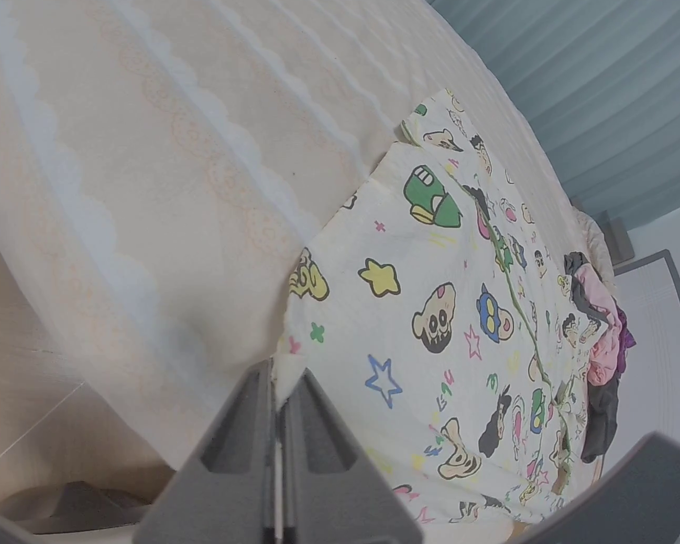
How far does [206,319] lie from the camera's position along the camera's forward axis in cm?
9.5

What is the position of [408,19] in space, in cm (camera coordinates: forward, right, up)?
(44.4, 18.4, 53.0)

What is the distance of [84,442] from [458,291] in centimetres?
57.5

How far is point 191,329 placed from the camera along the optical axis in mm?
92

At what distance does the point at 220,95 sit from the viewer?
0.12m

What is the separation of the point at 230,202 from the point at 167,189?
1.10 inches

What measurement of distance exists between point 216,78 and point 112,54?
2.40 inches

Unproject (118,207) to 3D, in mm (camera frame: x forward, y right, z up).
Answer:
(80, -84, 23)

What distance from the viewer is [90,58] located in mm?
72

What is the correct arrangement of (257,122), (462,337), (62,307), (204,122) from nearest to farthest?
(62,307) < (204,122) < (257,122) < (462,337)

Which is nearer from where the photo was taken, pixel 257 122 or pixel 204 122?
pixel 204 122

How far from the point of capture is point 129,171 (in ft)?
0.27

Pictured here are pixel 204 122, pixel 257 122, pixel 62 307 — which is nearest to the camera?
pixel 62 307

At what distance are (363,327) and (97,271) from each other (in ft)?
0.37

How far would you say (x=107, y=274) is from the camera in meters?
0.08

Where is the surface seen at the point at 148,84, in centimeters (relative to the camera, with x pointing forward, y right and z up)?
(9.1, -9.1, 9.1)

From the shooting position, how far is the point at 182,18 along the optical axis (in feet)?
0.36

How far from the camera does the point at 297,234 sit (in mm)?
125

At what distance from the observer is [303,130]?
0.487 feet

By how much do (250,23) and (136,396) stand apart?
0.832 ft

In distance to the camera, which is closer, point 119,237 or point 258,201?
point 119,237

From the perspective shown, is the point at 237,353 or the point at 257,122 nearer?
the point at 237,353

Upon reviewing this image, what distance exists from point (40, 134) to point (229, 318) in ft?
0.38
